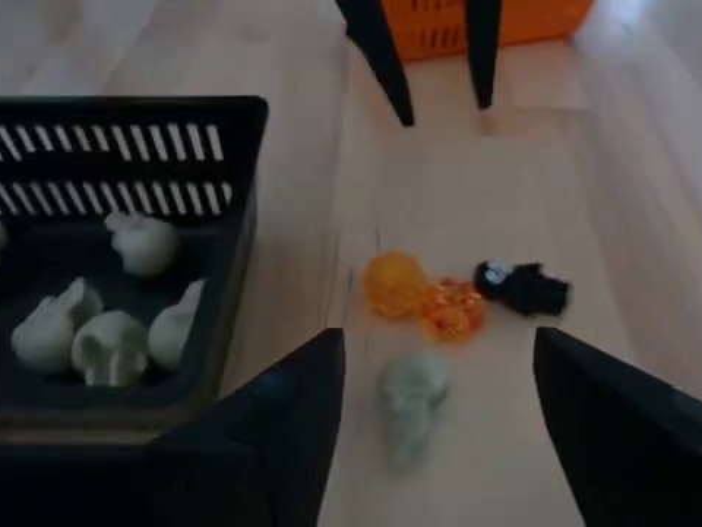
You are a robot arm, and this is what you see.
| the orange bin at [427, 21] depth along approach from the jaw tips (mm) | 202 |
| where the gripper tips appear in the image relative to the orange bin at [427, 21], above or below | below |
